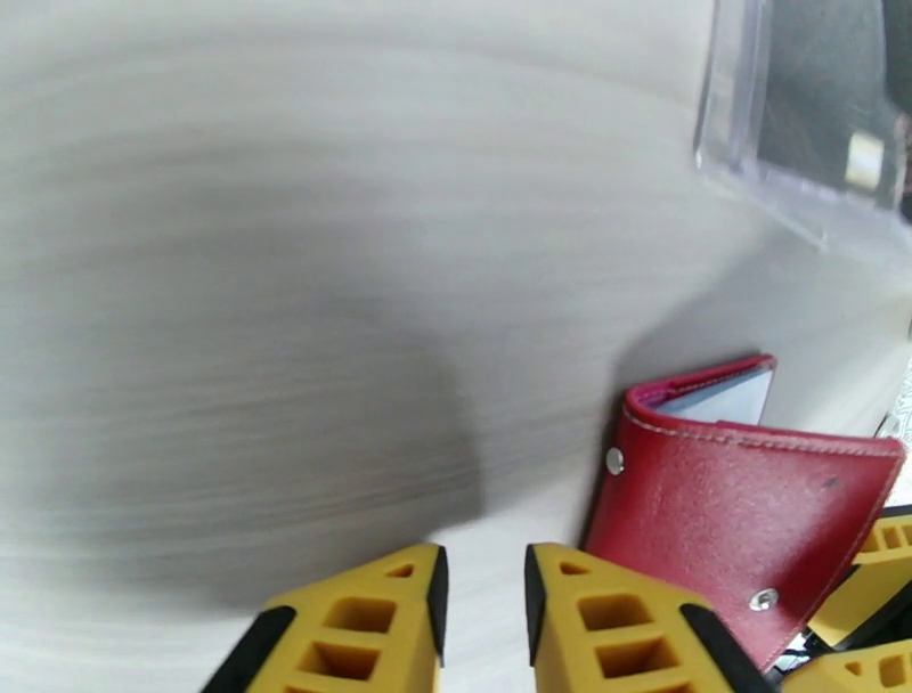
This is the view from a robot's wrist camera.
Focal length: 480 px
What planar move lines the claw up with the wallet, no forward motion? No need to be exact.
right by 6 centimeters, up by 1 centimeter

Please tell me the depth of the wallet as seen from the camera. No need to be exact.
9 centimeters

